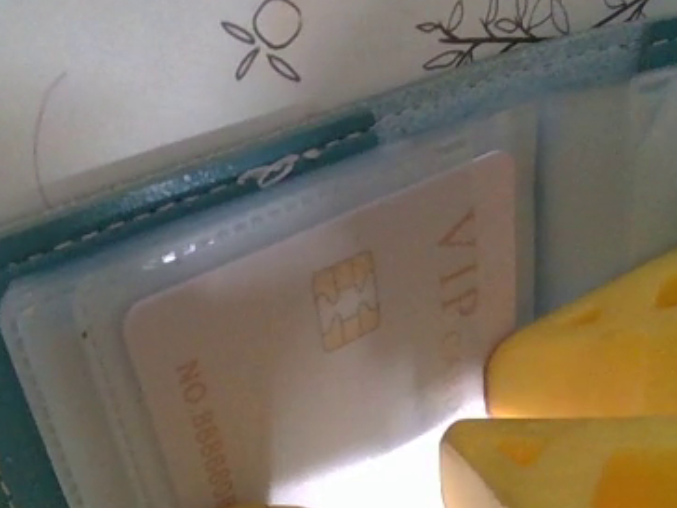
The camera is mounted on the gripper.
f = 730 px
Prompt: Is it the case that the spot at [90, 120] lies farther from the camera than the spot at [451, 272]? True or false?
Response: false

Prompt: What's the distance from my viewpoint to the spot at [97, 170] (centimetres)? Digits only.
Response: 7.5

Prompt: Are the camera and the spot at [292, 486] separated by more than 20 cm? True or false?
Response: false

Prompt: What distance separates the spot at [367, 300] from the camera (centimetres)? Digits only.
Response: 9.2

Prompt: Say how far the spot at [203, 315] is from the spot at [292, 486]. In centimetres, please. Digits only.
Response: 2.9

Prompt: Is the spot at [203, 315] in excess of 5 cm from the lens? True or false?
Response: true

